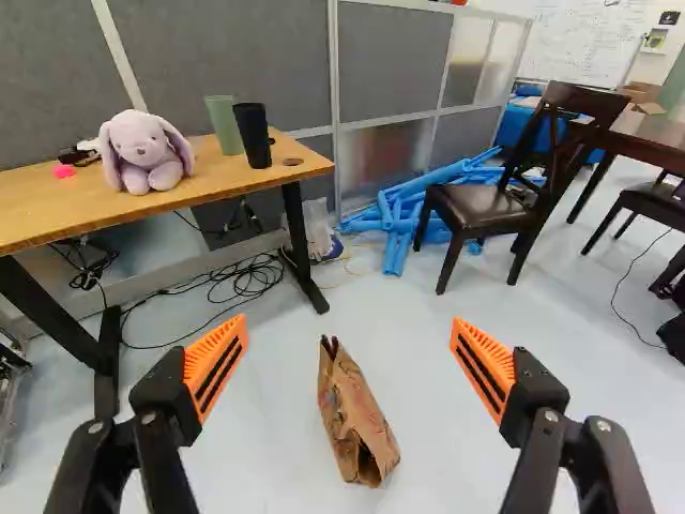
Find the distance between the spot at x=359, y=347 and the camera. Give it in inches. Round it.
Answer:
44 in
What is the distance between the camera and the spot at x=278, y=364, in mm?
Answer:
1046 mm
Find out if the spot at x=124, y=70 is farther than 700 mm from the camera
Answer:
yes
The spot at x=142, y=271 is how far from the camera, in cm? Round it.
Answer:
126 cm
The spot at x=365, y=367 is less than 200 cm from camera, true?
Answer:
yes
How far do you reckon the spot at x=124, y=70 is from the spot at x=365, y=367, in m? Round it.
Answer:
1.41 m
